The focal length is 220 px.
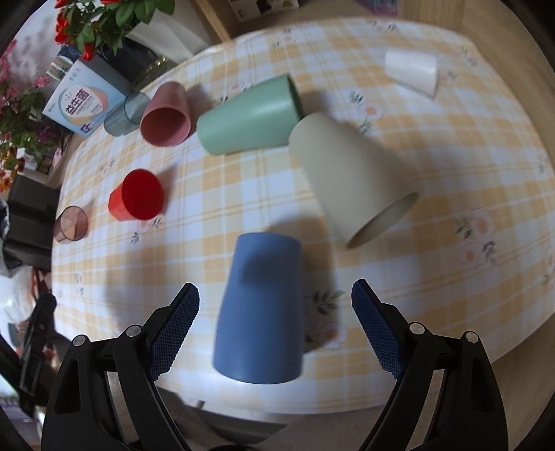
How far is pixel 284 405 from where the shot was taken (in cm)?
16.3

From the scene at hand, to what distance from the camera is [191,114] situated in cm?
28.7

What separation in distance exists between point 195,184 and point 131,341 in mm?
215

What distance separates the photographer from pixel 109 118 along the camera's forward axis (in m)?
0.286

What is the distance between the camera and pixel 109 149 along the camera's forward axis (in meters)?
0.353

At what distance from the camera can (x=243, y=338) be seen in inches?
4.85

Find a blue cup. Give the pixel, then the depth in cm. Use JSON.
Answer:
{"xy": [259, 309], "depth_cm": 13.3}

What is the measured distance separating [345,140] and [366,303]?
0.114 m

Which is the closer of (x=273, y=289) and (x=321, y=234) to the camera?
(x=273, y=289)

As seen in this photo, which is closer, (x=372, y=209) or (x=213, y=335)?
(x=372, y=209)

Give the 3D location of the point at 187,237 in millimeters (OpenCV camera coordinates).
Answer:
(-104, 13, 234)

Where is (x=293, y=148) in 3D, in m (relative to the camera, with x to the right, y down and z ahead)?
(0.015, -0.068, 0.182)

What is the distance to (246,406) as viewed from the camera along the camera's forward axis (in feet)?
0.559

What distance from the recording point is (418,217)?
0.570 ft

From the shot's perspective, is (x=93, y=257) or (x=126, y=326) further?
(x=93, y=257)

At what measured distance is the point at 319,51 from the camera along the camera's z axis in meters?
0.257

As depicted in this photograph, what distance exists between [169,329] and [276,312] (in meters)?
0.074

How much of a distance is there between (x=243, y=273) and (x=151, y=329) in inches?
3.26
